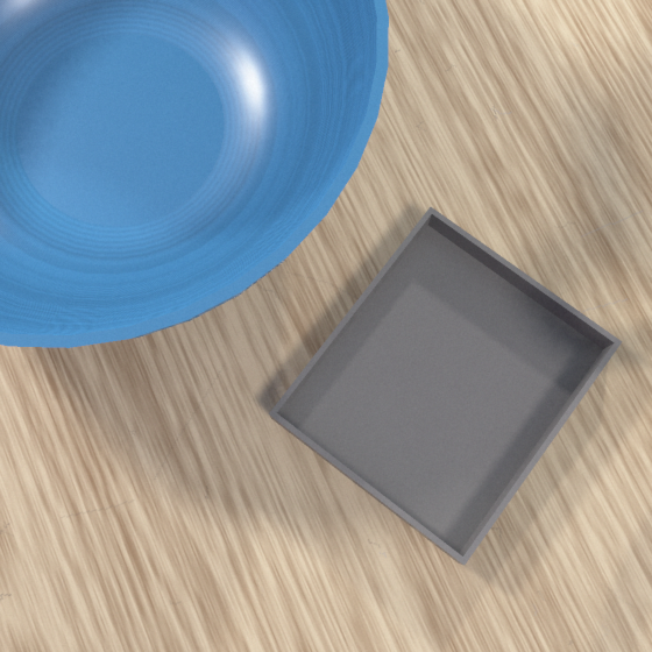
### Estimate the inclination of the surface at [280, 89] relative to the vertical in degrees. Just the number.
53

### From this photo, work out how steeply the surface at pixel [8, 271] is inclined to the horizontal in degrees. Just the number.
46

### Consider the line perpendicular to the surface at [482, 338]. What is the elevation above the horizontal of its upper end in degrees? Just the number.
90

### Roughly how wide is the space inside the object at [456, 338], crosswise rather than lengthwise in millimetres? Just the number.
65

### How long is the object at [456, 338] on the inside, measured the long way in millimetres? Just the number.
75

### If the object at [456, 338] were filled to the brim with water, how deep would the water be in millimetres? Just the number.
10

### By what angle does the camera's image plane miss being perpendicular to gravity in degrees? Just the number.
13

